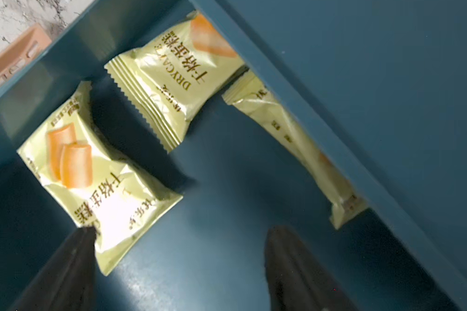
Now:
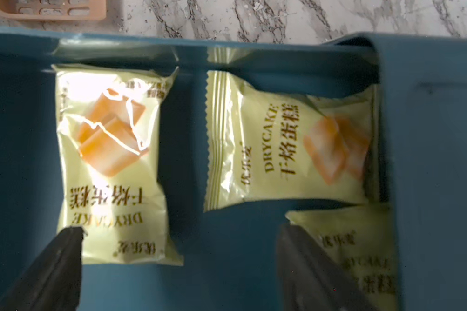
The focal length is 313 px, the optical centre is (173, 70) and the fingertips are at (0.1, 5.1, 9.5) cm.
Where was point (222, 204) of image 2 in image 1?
[178, 136]
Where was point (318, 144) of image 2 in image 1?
[204, 39]
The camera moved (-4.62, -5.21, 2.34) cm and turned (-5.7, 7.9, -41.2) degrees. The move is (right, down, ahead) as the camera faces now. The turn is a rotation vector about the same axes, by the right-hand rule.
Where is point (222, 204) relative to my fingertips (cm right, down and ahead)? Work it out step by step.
In image 1: (178, 136)
Lens distortion: small
With the camera's turn undone = (178, 136) rotated by (5.7, -7.9, 41.2) degrees = (104, 79)
Parallax in y = 79 − 204 = -125 px
Pixels from centre = 79 − 70 = 9 px
Depth = (focal length × move down − pixels from centre × move ahead) / parallax = (313 × (-5.21) − 9 × 2.34) / (-125) = (-1630.73 − 21.06) / (-125) = -1651.79 / (-125) = 13.2 cm
Right of the camera ≈ 2.1 cm
Down from the camera ≈ 5.3 cm
Offset = (right, down, depth) − fingertips = (2.1, 5.3, 13.2) − (0.1, 5.1, 9.5) = (2.0, 0.2, 3.7) cm
Would the fingertips close on that exact spot? no
